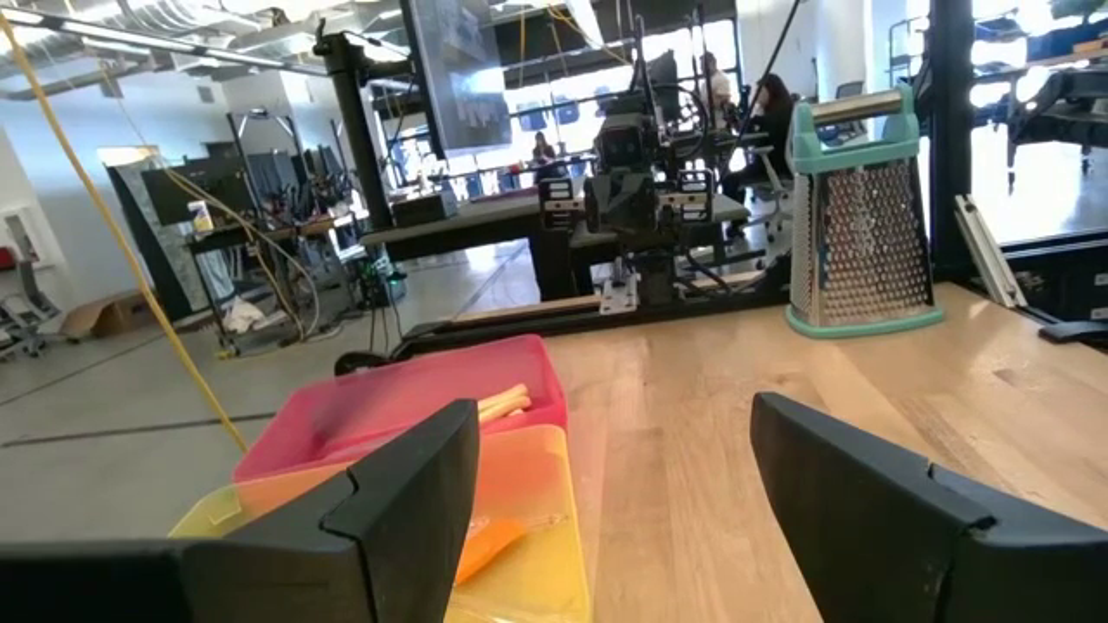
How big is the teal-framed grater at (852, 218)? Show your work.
Physical size ≈ 24.7 cm
Edges: (838, 98), (866, 334)
Apparent size = √((866 - 838)² + (334 - 98)²) = 238 px
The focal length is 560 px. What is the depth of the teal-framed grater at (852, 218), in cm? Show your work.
Distance = focal length · physical size / apparent size = 560 · 24.7 / 238 = 58.1 cm
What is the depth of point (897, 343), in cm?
55.9
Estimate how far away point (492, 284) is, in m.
4.301
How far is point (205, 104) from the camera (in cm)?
516.4
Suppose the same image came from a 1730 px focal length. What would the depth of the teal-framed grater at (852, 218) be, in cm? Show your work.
Distance = focal length · physical size / apparent size = 1730 · 24.7 / 238 = 179.5 cm
